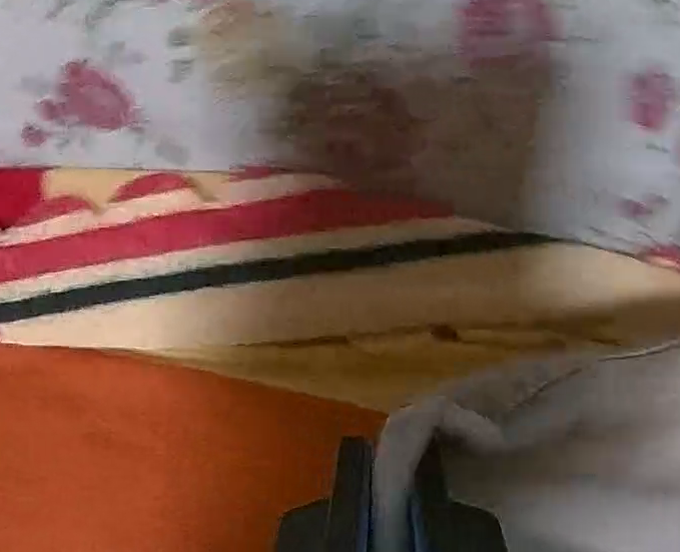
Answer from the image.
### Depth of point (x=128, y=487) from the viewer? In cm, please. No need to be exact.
15 centimetres

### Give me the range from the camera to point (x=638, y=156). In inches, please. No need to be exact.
6 inches

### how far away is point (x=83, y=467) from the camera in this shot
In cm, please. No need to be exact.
15 centimetres

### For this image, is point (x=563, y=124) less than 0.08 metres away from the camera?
no

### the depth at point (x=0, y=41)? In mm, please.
142 millimetres

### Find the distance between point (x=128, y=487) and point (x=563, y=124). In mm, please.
148 millimetres

